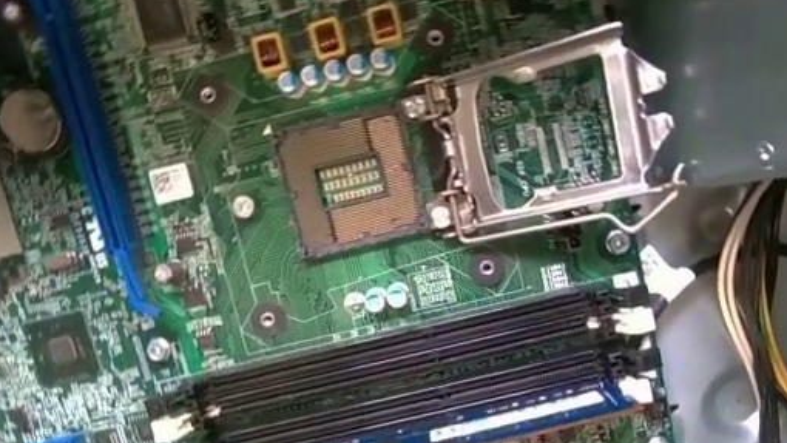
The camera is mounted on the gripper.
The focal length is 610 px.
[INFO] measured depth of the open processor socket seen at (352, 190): 19.8 cm
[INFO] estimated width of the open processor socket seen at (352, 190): 3.9 cm
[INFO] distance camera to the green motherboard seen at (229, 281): 20.2 cm
